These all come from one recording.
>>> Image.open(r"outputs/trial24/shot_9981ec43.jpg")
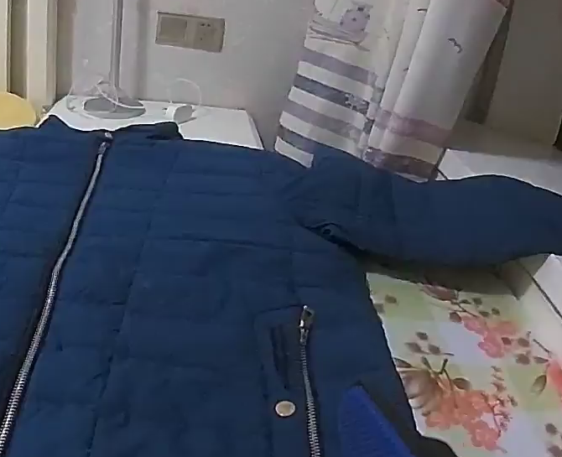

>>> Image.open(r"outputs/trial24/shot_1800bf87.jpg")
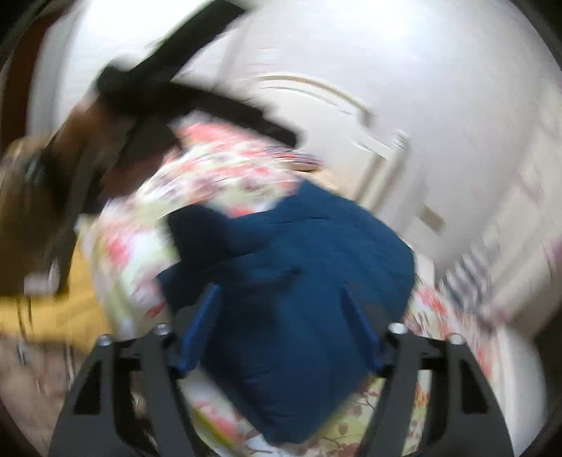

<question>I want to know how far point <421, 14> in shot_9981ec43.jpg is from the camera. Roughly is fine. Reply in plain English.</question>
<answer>Point <421, 14> in shot_9981ec43.jpg sits about 66 centimeters away.</answer>
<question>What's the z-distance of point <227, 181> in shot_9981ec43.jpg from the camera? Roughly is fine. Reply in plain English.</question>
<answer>About 58 centimeters from the camera.</answer>
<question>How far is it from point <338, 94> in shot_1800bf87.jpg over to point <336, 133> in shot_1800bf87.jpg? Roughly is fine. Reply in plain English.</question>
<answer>Approximately 27 centimeters.</answer>
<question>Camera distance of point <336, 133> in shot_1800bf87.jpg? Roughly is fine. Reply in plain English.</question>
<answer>About 124 centimeters from the camera.</answer>
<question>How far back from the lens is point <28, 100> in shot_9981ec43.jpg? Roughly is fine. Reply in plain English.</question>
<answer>The depth is 123 centimeters.</answer>
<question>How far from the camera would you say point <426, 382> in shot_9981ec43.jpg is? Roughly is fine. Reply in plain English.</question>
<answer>About 40 centimeters.</answer>
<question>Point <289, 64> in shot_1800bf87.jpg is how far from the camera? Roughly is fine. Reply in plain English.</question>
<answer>Maybe 134 centimeters.</answer>
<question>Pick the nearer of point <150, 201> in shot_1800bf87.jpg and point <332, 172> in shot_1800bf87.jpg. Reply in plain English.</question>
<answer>Should be point <150, 201> in shot_1800bf87.jpg.</answer>
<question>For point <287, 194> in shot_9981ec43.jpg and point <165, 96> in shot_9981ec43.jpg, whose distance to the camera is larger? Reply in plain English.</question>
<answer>It would be point <165, 96> in shot_9981ec43.jpg.</answer>
